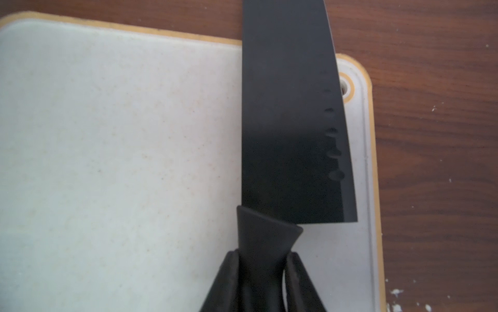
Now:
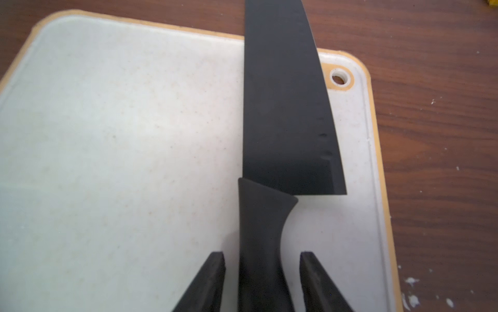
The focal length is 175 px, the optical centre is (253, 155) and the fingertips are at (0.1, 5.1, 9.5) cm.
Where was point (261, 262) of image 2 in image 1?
[259, 293]
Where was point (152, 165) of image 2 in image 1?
[145, 200]
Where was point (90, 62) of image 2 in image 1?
[57, 81]
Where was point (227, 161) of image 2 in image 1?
[222, 191]
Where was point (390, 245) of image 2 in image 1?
[380, 263]
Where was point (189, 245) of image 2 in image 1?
[190, 279]
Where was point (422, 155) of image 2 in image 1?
[417, 169]
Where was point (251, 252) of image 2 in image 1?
[251, 286]
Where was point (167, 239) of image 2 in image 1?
[167, 275]
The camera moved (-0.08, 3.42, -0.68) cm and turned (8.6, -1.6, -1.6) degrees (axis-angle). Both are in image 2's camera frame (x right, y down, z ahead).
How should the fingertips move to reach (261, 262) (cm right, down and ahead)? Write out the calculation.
Match in image 1: (259, 293)
Lens distortion: small
Without the rotation = (259, 293) rotated by (-8.6, 1.6, 1.6) degrees = (260, 342)
Parallax in y = 342 - 262 = 80 px
Pixels from centre = 342 - 155 = 187 px
Depth = (focal length * move down - pixels from centre * move ahead) / parallax = (175 * 3.42 - 187 * (-0.68)) / 80 = (598.5 - (-127.16)) / 80 = 725.66 / 80 = 9.1 cm
Right of the camera ≈ 0.4 cm
Down from the camera ≈ 5.2 cm
From the fingertips = (right, down, depth) - fingertips = (0.4, 5.2, 9.1) - (0.1, 5.1, 9.5) = (0.3, 0.1, -0.4) cm
Would closing now pinch that exact spot? yes
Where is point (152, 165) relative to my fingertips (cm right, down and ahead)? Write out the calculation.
Match in image 1: (145, 200)
Lens distortion: small
Without the rotation = (145, 200) rotated by (-8.6, 1.6, 1.6) degrees = (145, 225)
Parallax in y = 225 - 165 = 60 px
Pixels from centre = 225 - 155 = 70 px
Depth = (focal length * move down - pixels from centre * move ahead) / parallax = (175 * 3.42 - 70 * (-0.68)) / 60 = (598.5 - (-47.6)) / 60 = 646.1 / 60 = 10.8 cm
Right of the camera = (x - centre x) * depth / focal length = (152 - 253) * 10.8 / 175 = -6.2 cm
Down from the camera = (y - centre y) * depth / focal length = (165 - 155) * 10.8 / 175 = 0.6 cm
From the fingertips = (right, down, depth) - fingertips = (-6.2, 0.6, 10.8) - (0.1, 5.1, 9.5) = (-6.3, -4.5, 1.3) cm
Would closing now pinch that exact spot? no
